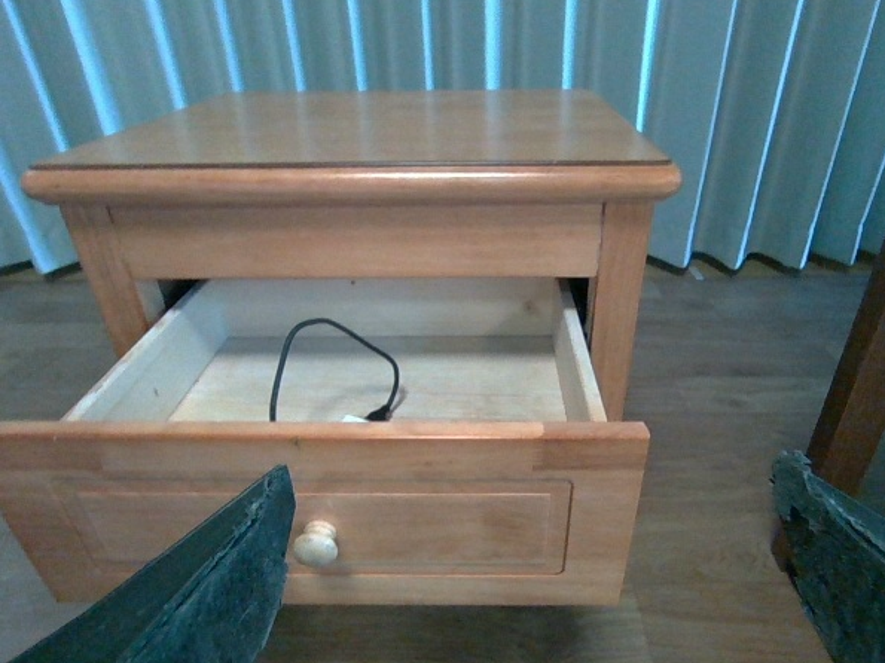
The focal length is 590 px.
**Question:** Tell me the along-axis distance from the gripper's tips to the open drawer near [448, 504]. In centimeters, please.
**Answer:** 16.8

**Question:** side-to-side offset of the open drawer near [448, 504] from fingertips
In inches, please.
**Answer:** 1.0 to the left

